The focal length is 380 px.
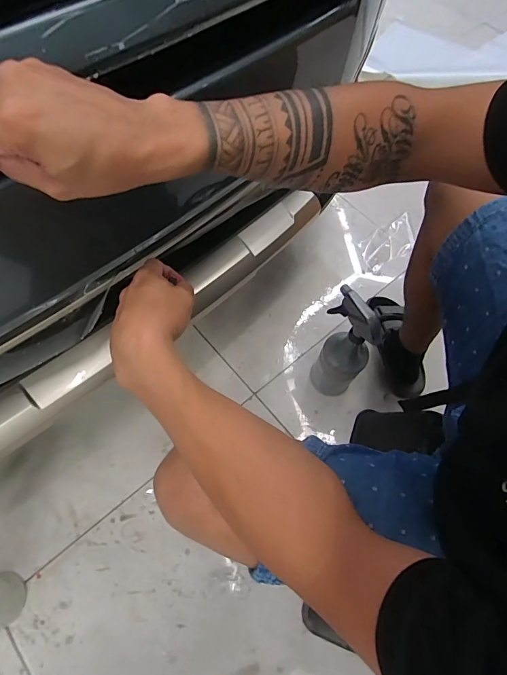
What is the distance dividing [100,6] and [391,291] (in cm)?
92.8

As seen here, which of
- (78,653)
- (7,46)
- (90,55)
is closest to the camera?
(7,46)

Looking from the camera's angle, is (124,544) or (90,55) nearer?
(90,55)

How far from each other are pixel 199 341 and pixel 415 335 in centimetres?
47.4

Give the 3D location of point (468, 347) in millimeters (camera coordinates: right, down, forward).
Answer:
(302, 14, 536)

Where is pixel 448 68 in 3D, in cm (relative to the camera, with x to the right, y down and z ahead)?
(73.8, -101.8, 144.4)

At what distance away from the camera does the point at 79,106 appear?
0.215 meters

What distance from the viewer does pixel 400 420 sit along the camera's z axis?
70.3cm

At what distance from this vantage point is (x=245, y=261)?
661mm

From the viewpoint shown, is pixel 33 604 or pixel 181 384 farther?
pixel 33 604

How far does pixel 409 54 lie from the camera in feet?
4.840

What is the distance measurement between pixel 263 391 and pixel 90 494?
414mm

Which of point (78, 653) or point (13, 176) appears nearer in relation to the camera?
point (13, 176)

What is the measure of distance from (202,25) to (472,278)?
43.4 centimetres

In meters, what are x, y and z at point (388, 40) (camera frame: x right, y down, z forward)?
(0.538, -1.185, 1.524)

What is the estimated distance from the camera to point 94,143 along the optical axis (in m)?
0.219

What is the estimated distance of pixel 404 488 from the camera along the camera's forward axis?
376mm

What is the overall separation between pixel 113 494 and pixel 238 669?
14.98 inches

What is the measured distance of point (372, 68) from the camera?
1.444m

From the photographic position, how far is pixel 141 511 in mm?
752

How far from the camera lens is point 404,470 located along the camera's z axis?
0.404 m

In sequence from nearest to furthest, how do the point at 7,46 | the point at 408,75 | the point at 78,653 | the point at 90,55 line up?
the point at 7,46 < the point at 90,55 < the point at 78,653 < the point at 408,75

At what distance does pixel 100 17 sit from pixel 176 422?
0.285 meters
